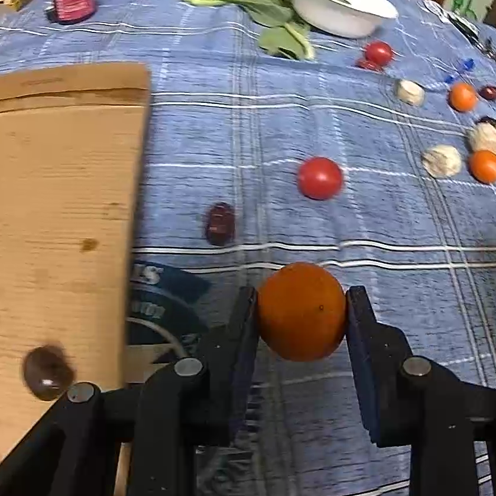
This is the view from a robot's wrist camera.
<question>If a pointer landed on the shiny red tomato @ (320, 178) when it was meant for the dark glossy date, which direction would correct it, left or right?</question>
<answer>left</answer>
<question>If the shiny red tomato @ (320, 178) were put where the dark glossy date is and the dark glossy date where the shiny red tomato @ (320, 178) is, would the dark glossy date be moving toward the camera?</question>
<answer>no</answer>
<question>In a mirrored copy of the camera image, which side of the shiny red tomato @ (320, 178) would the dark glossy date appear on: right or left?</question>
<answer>right</answer>
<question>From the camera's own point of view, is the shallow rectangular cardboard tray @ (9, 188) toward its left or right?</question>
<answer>left</answer>
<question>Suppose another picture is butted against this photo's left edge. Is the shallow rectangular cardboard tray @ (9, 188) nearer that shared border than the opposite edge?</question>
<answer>yes</answer>
